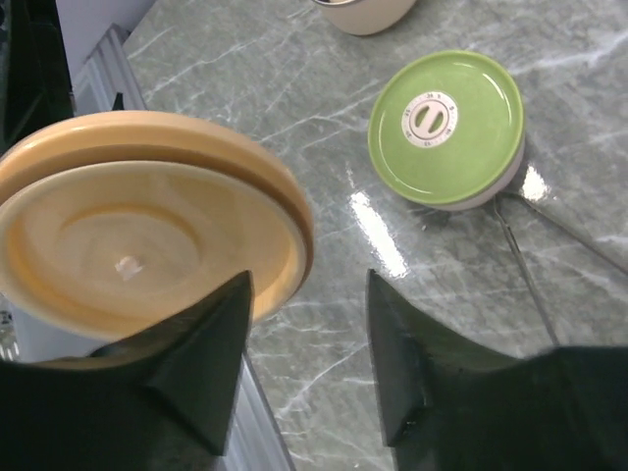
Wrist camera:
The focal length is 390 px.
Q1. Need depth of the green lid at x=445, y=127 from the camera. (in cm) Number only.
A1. 28.9

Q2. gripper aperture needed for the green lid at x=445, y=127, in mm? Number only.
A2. 113

